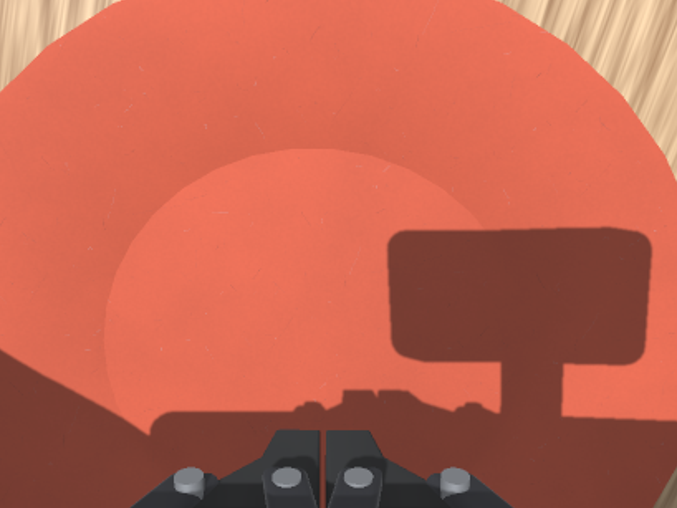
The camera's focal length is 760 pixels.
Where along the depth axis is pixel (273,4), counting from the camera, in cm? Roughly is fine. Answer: Approximately 16 centimetres
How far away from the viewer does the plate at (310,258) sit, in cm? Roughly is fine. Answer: Approximately 19 centimetres
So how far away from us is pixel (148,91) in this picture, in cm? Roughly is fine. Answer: Approximately 17 centimetres
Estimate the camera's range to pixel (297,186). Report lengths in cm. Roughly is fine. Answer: Approximately 18 centimetres
